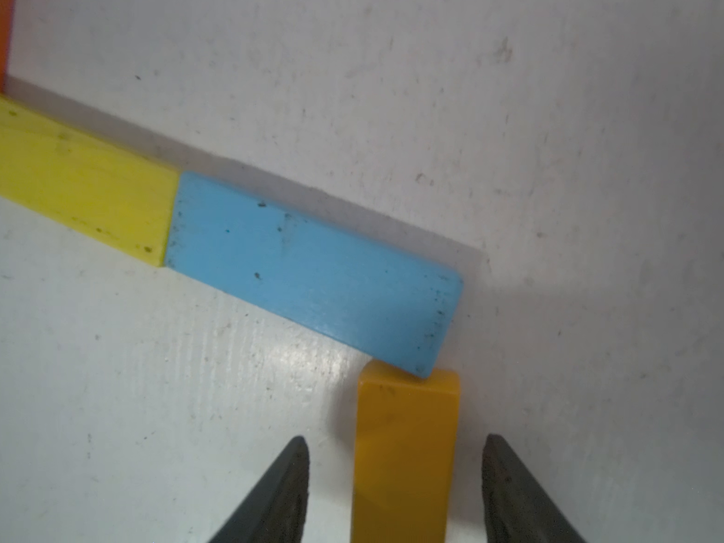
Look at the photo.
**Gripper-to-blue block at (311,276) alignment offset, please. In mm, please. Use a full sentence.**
Before approaching the blue block at (311,276), the arm must first move 22mm to the left and 49mm up.

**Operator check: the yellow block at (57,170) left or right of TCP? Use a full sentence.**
To grasp the yellow block at (57,170), the jaws have to slide left.

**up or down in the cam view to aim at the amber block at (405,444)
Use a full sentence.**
In the camera picture, the jaws need to travel toward the amber block at (405,444) by going up.

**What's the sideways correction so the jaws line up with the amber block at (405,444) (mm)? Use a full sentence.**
The off-center distance of the amber block at (405,444) from the gripper centerline is 3mm to the right.

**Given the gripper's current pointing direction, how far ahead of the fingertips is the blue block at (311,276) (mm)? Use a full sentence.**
Moving straight along its axis, the tool tip reaches the level of the blue block at (311,276) after 14mm.

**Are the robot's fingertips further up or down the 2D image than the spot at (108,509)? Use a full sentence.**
In the 2D image, the robot's fingertips appear further up.

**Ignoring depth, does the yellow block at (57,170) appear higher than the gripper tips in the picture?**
Yes.

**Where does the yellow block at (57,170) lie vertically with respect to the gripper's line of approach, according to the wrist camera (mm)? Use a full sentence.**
In the wrist camera image, the vertical offset of the yellow block at (57,170) from the gripper's pointing line is 72mm up.

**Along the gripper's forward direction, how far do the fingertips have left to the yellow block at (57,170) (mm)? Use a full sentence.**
The fingertips would come level with the yellow block at (57,170) after a forward move of 33mm.

